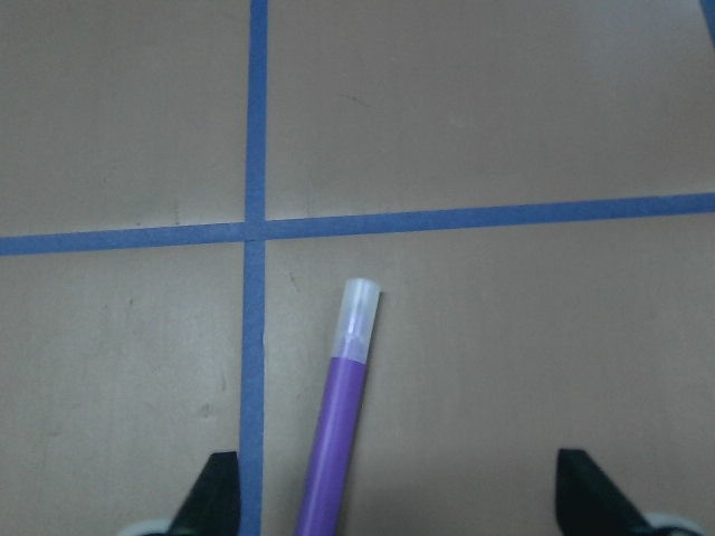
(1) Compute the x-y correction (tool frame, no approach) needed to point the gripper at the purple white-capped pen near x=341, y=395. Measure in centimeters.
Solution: Left: 1.9 centimetres, up: 0.8 centimetres
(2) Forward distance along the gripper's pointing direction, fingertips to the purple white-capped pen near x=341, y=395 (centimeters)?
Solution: Roughly 3.0 centimetres
